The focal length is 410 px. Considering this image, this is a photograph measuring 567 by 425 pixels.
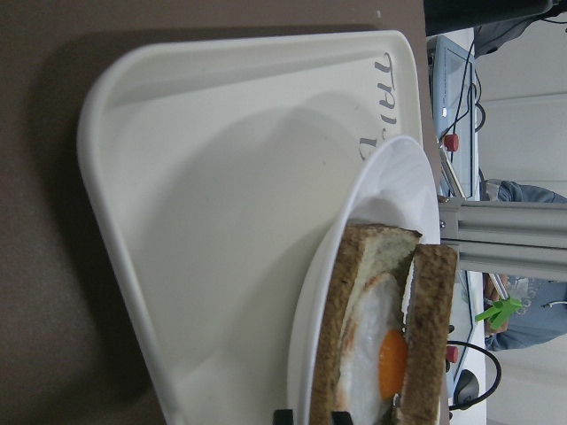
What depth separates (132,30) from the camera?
0.14m

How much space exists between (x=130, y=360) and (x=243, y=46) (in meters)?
0.13

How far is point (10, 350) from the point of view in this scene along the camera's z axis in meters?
0.11

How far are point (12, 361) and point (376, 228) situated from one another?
146 millimetres

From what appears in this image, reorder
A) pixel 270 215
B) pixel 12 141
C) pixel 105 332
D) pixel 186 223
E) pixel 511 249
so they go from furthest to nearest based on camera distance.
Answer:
pixel 511 249
pixel 270 215
pixel 186 223
pixel 105 332
pixel 12 141

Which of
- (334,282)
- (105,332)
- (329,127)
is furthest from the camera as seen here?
(329,127)

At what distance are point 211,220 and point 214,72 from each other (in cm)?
5.9

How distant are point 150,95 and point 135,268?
0.06 m

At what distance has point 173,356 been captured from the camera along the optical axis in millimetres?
153

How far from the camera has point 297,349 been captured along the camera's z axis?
17.5 centimetres

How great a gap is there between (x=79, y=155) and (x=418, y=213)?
0.21 m

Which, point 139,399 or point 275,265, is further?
point 275,265

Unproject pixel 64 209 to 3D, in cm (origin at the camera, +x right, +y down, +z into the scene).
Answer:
(-6.4, -0.2, 12.1)

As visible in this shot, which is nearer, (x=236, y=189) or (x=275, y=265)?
(x=236, y=189)

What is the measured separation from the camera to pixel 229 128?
0.17 meters

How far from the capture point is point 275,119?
0.20 metres

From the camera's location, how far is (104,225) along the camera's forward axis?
0.402 feet

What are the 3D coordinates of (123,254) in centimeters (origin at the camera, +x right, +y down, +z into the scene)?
(-4.9, 1.2, 12.6)

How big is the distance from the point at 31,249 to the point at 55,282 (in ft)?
0.04

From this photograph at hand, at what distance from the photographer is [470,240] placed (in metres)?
0.39

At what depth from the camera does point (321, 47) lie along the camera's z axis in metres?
0.22

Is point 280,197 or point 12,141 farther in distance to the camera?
point 280,197

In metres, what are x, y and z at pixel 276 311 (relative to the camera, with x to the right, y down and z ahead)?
(-0.004, 0.048, 0.205)
